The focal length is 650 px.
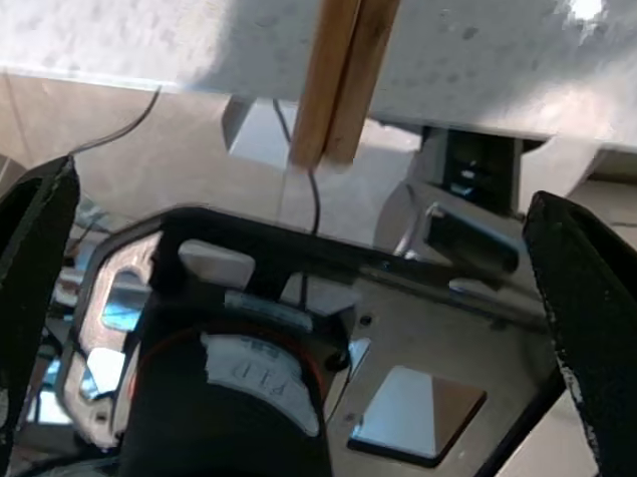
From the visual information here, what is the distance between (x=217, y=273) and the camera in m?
0.289

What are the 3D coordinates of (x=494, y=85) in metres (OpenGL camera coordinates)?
(0.050, 0.044, -0.191)

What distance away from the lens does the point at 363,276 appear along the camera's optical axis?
0.298 metres

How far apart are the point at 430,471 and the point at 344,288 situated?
0.130 meters

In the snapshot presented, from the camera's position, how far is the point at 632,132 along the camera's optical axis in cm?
20.3

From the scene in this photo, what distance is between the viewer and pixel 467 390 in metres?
0.332

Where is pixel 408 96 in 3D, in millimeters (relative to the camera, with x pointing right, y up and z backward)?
(26, 42, -194)

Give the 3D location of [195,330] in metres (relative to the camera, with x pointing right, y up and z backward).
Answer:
(-0.052, -0.039, -0.275)

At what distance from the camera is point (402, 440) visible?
0.350m

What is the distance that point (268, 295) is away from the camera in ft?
0.972

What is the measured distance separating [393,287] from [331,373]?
0.160 ft

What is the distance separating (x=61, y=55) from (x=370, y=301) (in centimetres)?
17.6

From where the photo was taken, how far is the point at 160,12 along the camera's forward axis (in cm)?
17.3

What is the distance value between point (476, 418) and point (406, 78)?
212 millimetres

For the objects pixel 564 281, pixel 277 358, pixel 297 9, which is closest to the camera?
pixel 564 281

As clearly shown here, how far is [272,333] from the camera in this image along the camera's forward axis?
0.284 metres

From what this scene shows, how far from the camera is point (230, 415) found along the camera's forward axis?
23.9 cm

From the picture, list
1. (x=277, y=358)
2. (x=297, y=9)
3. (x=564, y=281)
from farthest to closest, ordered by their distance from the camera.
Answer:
(x=277, y=358)
(x=297, y=9)
(x=564, y=281)

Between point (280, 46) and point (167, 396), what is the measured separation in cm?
14.2

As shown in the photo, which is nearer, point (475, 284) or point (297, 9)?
point (297, 9)

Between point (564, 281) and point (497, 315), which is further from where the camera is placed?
point (497, 315)

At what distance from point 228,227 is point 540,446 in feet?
0.640
